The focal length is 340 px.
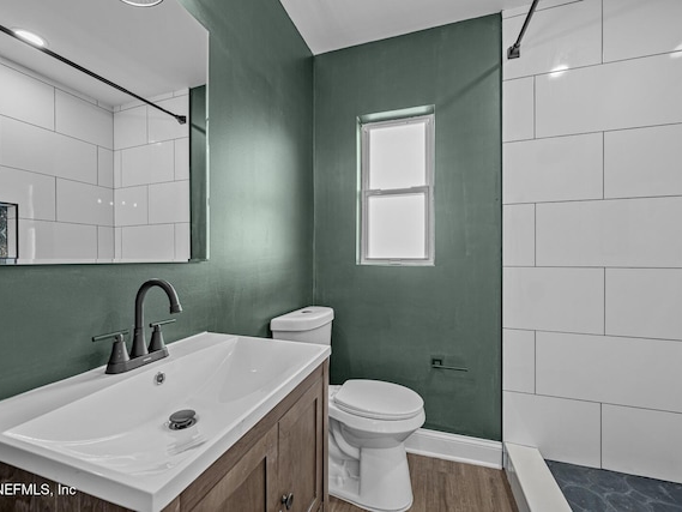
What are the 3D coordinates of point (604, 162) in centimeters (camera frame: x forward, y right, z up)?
(175, 132, 47)

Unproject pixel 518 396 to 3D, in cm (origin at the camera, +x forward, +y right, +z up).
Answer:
(188, 96, -76)

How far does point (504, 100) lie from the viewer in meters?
1.90

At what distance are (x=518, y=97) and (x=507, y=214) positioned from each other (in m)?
0.63

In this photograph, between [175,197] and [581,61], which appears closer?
[175,197]

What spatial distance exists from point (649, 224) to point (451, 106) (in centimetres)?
115

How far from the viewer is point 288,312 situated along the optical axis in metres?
1.92

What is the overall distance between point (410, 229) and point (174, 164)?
1455mm

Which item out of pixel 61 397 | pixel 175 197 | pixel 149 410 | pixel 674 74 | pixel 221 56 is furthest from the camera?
pixel 674 74

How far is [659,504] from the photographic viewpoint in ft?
5.01

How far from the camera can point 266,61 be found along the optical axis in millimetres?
1696

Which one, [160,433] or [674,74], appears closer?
[160,433]

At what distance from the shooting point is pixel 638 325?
1.72m

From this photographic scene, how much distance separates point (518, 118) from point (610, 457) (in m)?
1.81

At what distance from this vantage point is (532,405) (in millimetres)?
1856

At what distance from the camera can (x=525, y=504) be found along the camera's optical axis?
1476mm

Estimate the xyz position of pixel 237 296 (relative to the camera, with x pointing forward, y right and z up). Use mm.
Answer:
(1477, -457, -180)

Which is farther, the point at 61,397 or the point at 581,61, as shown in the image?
the point at 581,61

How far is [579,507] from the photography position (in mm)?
1482

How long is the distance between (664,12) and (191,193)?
236 cm

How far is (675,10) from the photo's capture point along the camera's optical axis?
5.51ft

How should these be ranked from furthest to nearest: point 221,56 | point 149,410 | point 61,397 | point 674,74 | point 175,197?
1. point 674,74
2. point 221,56
3. point 175,197
4. point 149,410
5. point 61,397

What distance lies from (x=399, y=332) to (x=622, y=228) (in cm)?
125
